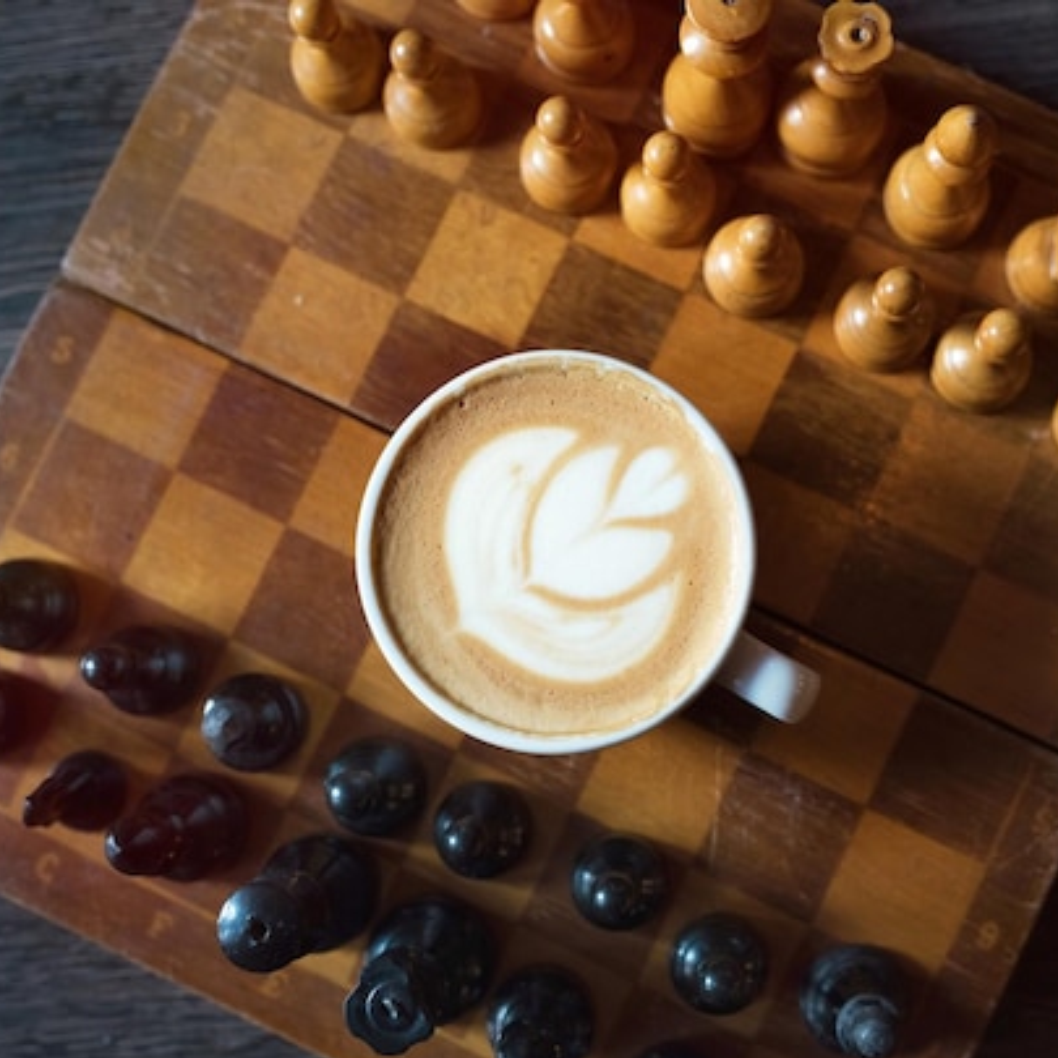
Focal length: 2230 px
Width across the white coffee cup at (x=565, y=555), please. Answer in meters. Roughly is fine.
0.09 m
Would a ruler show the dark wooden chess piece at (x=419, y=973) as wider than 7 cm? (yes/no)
no
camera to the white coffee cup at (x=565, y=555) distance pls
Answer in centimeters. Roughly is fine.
52 cm
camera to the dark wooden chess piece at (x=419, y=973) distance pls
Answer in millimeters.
527 mm
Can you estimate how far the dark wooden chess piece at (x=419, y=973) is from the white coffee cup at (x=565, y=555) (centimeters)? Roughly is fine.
11 cm
